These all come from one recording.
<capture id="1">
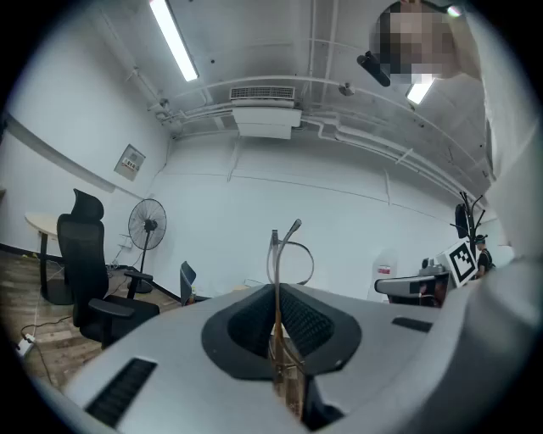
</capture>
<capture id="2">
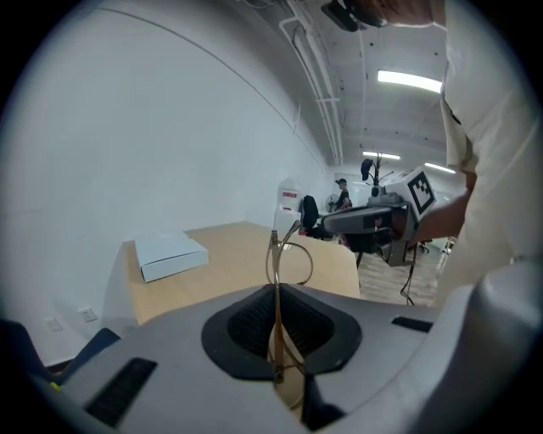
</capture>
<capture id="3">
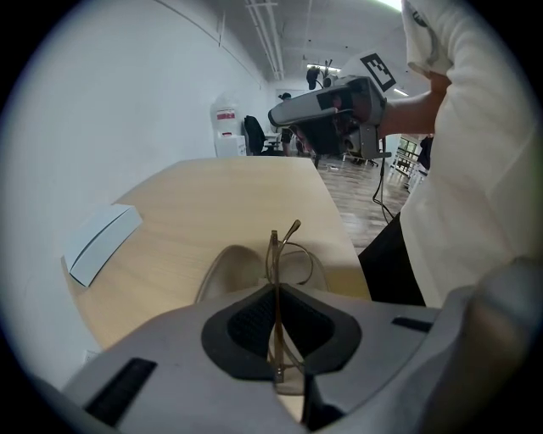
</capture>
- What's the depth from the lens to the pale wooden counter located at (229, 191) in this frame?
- 0.42 m
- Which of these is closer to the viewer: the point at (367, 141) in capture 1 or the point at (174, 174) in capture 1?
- the point at (367, 141) in capture 1
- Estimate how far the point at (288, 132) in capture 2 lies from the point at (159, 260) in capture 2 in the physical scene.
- 2.03 m
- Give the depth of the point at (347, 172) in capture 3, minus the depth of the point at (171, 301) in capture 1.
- 1.33 m
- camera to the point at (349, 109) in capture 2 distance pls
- 2.43 m
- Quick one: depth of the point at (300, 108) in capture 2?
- 1.82 m
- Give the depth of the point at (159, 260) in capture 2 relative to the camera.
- 0.31 m
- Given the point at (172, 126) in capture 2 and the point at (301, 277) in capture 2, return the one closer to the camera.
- the point at (301, 277) in capture 2
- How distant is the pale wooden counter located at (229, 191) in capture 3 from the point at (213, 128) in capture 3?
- 1.33 m
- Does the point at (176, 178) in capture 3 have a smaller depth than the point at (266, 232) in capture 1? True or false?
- true
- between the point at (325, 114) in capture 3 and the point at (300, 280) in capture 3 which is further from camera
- the point at (300, 280) in capture 3
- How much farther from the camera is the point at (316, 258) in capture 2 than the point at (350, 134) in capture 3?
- 0.48 m
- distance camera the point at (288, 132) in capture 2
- 1.67 m
